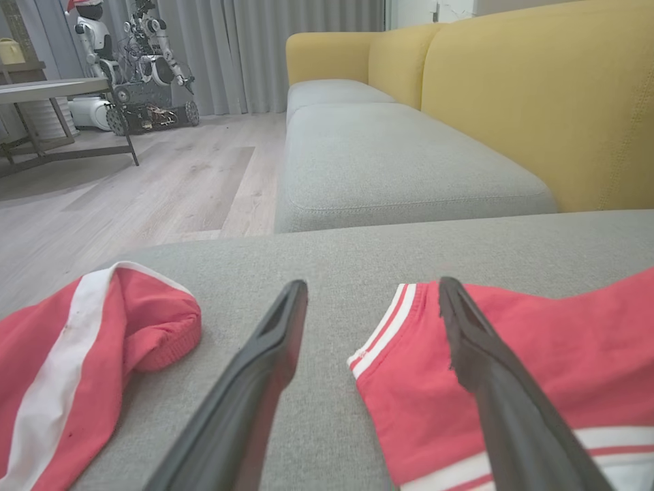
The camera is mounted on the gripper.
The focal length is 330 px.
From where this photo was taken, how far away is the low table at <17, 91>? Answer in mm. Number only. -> 1533
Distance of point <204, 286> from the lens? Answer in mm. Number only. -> 343
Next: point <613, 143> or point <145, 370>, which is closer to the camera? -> point <145, 370>
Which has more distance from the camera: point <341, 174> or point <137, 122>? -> point <137, 122>
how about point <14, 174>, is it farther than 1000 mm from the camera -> yes
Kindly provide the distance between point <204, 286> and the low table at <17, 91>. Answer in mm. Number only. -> 1819
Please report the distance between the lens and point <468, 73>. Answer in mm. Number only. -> 1039
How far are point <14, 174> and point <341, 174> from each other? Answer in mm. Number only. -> 2283
